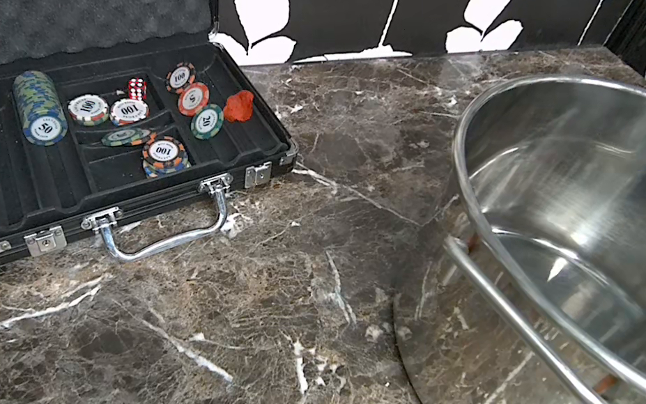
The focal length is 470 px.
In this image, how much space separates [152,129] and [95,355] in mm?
231

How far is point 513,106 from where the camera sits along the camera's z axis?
0.373 m

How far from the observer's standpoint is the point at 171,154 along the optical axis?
0.443 meters

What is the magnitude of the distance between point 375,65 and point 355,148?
18.0 cm

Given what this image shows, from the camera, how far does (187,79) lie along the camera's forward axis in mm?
530

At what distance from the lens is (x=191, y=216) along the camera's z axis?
436mm

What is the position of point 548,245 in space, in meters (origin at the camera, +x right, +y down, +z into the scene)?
(0.216, 0.039, 0.480)

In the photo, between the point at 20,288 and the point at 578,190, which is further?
the point at 578,190

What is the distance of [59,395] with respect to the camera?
31.2 cm

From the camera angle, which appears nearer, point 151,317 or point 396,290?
point 151,317

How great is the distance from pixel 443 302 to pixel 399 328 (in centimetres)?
9.3

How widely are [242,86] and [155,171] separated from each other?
157 mm

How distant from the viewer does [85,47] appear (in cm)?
49.4

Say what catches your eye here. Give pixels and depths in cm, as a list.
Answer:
- pot [453, 370]: 30.9 cm

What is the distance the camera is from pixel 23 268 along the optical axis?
1.197ft

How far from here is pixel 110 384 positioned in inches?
12.76

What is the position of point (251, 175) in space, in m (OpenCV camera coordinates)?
(-0.071, -0.024, 0.449)

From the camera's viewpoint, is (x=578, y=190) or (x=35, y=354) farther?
(x=578, y=190)
